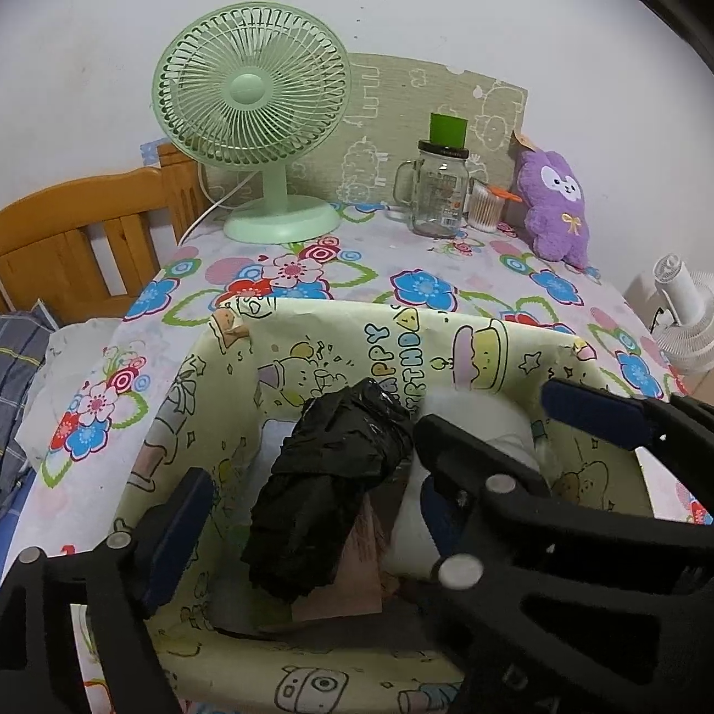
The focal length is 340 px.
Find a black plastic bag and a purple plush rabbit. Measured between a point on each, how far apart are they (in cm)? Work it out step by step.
Black plastic bag: at (348, 442), depth ~ 13.6 cm
Purple plush rabbit: at (556, 224), depth ~ 39.2 cm
Difference across the image ~ 46.5 cm
Depth difference = 39.2 - 13.6 = 25.6 cm
Distance = sqrt(difference across the image**2 + depth difference**2) = sqrt(46.5**2 + 25.6**2) = 53.1 cm
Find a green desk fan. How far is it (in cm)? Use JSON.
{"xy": [260, 115], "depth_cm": 26.4}
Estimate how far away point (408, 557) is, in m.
0.120
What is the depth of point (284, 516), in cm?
12.0
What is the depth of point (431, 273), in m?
0.370
